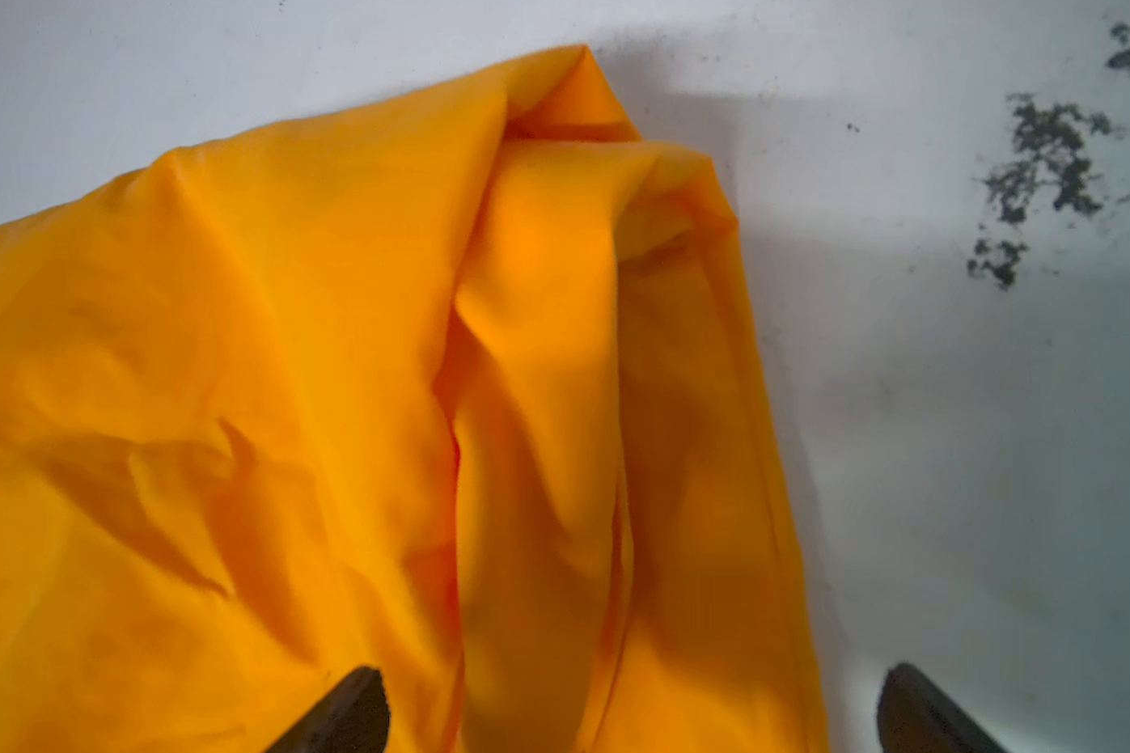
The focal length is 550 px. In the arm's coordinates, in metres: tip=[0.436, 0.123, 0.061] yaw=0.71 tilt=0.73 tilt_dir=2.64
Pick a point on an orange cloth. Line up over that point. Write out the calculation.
Orange cloth: pixel (338, 401)
Spot straight below the gripper: (673, 641)
Error right in the image ≈ -0.057 m
Error up in the image ≈ 0.049 m
Image right, in the arm's axes = (cos(yaw), sin(yaw)) = (cos(0.71), sin(0.71)) = (0.758, 0.652)
Image up, in the arm's axes = (-sin(yaw), cos(yaw)) = (-0.652, 0.758)
Move = error right × image right + error up × image up = -0.057 × (0.758, 0.652) + 0.049 × (-0.652, 0.758) = (-0.075, 0.000) m
Target = tip + move = (0.436, 0.123) + (-0.075, 0.000) = (0.361, 0.123) m
Distance to move = √((-0.075)² + 0.000²) = 0.075 m
Lined up already (within 0.02 m)? 0.075 ≥ 0.02, so no
